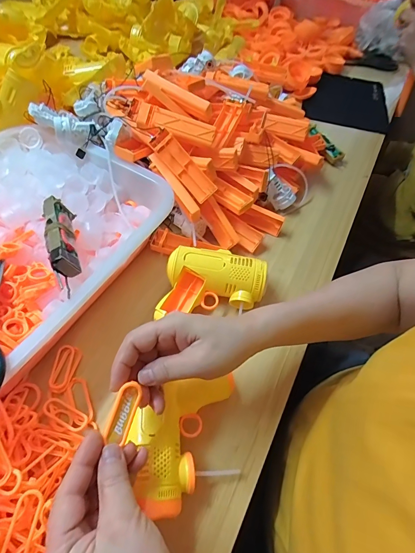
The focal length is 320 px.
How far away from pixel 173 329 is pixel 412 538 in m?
0.204

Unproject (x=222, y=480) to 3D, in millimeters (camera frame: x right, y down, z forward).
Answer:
(16, 210, 329)

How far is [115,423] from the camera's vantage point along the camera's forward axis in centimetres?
25.9

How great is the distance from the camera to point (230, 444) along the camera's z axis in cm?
34.5

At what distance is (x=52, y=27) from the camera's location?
87.4 centimetres

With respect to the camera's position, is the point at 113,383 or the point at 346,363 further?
the point at 346,363

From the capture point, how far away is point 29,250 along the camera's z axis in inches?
15.19

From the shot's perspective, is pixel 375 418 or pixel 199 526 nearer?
pixel 375 418

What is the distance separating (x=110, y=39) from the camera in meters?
0.785

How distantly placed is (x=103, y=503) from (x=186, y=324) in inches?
5.30

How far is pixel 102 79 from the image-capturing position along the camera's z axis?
0.505 meters

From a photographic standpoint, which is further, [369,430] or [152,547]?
[369,430]

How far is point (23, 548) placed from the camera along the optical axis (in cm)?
26.2

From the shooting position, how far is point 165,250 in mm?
471

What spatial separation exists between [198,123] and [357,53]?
754mm

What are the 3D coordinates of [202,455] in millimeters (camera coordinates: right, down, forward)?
(-5, 185, 331)

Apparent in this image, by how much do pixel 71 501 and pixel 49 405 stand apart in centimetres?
15.5

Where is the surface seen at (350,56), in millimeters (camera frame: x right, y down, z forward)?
(402, -617, 899)

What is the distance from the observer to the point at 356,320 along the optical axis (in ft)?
1.122

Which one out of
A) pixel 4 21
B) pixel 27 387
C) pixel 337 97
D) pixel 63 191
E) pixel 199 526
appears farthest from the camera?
pixel 337 97

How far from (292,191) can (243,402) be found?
34.8 centimetres

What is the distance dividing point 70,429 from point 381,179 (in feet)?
3.075

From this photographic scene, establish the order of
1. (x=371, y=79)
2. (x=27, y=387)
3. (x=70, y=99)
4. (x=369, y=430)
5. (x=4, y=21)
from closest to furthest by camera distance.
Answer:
(x=369, y=430) → (x=27, y=387) → (x=70, y=99) → (x=4, y=21) → (x=371, y=79)
